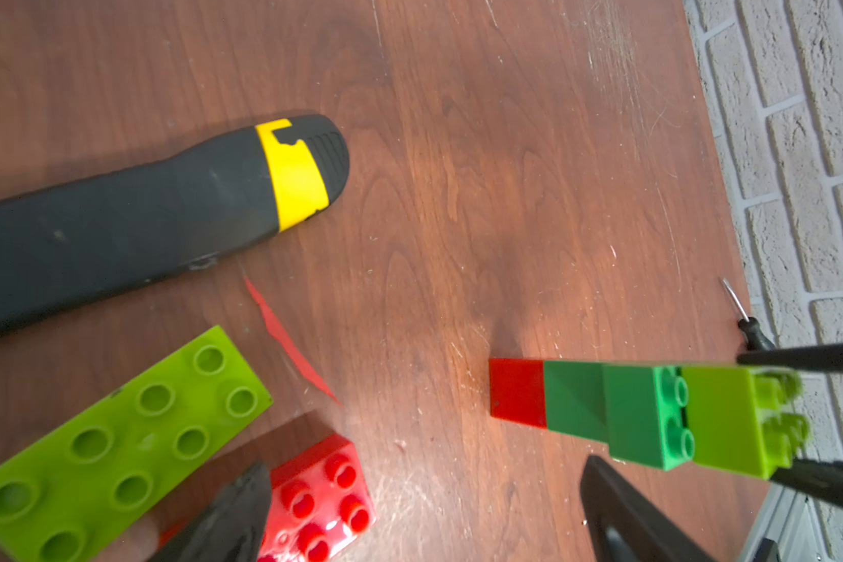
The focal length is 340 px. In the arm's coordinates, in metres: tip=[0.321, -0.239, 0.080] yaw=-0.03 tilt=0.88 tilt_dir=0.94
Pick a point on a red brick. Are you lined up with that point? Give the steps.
Red brick: pixel (318, 494)
Spot straight below the gripper: (343, 429)
Offset right in the image ≈ -0.016 m
Offset up in the image ≈ -0.016 m
Image right, in the arm's axes = (cos(yaw), sin(yaw)) = (cos(-0.03), sin(-0.03)) = (1.000, -0.030)
Image up, in the arm's axes = (-sin(yaw), cos(yaw)) = (0.030, 1.000)
Move = offset right * image right + offset up * image up = -0.016 * (1.000, -0.030) + (-0.016) * (0.030, 1.000) = (-0.016, -0.016) m
Target = tip + move = (0.321, -0.239) + (-0.016, -0.016) = (0.305, -0.255) m
Distance to move = sqrt((-0.016)^2 + (-0.016)^2) = 0.023 m
Lined up (within 0.02 m)? 0.023 >= 0.02, so no
